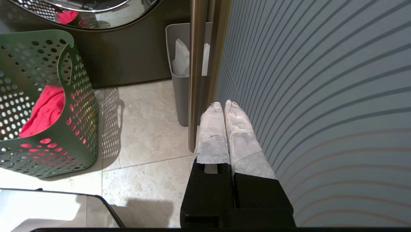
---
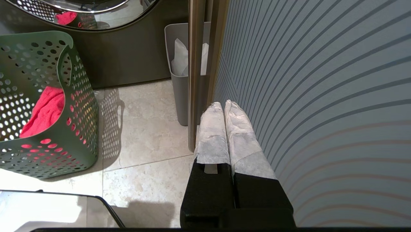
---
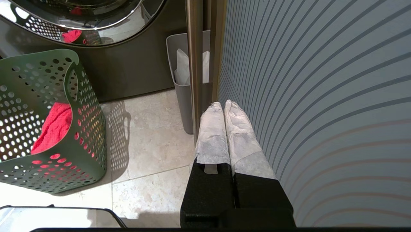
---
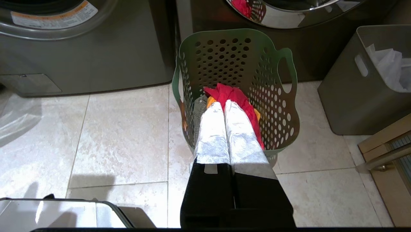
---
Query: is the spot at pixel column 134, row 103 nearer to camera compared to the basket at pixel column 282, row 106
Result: no
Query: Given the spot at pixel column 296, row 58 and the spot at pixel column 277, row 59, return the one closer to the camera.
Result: the spot at pixel column 277, row 59
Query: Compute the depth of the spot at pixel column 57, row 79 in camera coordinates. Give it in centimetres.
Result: 77.2 centimeters
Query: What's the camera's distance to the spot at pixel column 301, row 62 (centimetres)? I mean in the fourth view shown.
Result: 78.2 centimeters
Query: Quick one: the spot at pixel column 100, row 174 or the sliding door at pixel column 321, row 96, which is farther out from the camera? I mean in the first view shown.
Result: the spot at pixel column 100, row 174
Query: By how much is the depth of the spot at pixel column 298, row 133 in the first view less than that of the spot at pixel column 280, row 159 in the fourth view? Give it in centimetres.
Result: 50.7 centimeters
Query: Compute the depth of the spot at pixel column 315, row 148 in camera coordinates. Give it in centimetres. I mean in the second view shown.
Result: 21.3 centimeters
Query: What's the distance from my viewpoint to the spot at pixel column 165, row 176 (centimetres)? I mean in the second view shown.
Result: 73.0 centimeters
